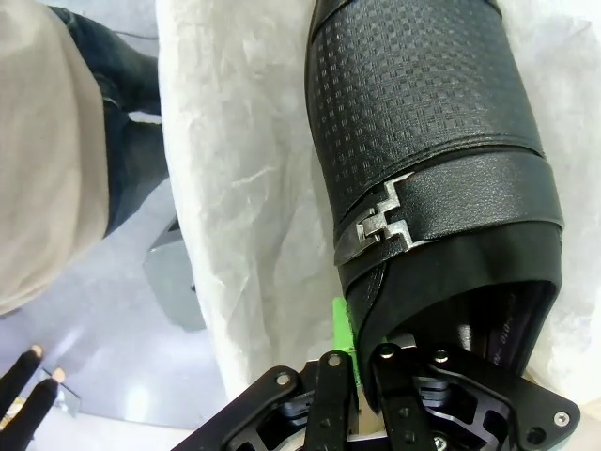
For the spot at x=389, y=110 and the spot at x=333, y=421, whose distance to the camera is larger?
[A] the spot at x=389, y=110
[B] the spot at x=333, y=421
A

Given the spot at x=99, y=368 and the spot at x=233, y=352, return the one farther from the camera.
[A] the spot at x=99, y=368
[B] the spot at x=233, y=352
A

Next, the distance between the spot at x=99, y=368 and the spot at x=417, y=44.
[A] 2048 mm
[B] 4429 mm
A

